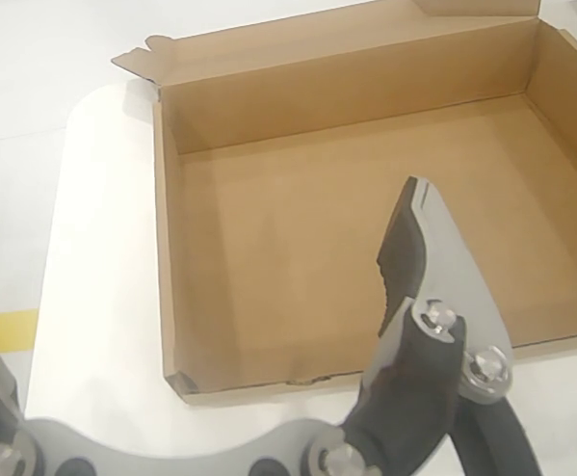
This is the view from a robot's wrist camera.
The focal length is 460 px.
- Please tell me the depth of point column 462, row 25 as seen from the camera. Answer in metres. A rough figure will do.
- ~0.39 metres.
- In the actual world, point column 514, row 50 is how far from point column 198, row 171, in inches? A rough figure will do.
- ~11 inches.
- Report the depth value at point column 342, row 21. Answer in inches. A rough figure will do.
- ~22 inches.
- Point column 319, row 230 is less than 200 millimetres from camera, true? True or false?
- False.
